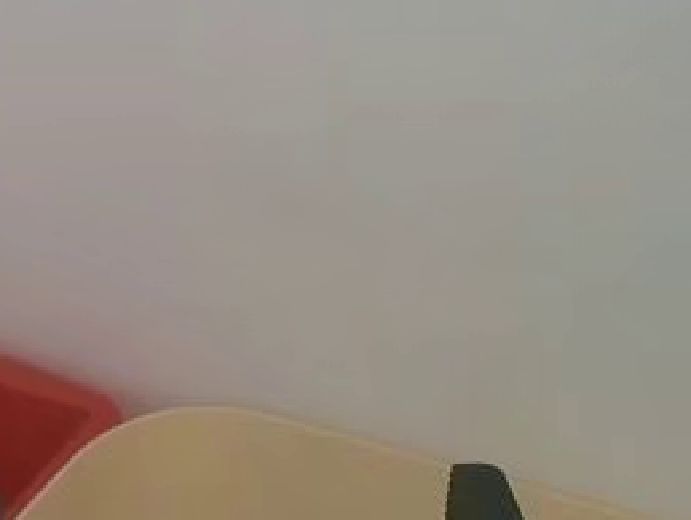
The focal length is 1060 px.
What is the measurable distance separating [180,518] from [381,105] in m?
0.167

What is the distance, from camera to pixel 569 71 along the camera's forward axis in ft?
0.963

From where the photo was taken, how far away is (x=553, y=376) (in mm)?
338

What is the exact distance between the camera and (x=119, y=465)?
35.2 cm

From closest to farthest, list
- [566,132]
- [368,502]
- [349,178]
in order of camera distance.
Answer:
[566,132] → [349,178] → [368,502]

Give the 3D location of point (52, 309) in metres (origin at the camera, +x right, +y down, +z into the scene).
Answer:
(-0.114, 0.019, 0.399)

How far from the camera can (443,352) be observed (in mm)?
348

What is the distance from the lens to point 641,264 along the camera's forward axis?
0.312 meters

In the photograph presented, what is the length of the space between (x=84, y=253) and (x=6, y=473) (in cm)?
9.6

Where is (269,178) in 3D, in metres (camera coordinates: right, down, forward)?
(-0.025, -0.026, 0.341)

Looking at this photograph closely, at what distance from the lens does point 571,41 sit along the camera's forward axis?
0.290 metres

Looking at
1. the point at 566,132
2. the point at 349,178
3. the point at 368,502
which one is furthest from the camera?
the point at 368,502

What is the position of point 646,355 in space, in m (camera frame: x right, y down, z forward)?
(0.087, 0.028, 0.323)

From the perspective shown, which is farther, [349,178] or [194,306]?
[194,306]

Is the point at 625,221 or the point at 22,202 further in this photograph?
the point at 22,202

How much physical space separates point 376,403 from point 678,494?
0.098 m

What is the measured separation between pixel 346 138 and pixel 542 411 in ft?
0.348

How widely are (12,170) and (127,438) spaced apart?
0.355 feet

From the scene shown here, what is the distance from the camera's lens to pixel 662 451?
0.334m

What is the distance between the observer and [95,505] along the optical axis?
347mm

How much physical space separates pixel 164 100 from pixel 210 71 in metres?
0.021

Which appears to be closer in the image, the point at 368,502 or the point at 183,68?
the point at 183,68

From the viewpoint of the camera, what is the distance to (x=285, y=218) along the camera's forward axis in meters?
0.346
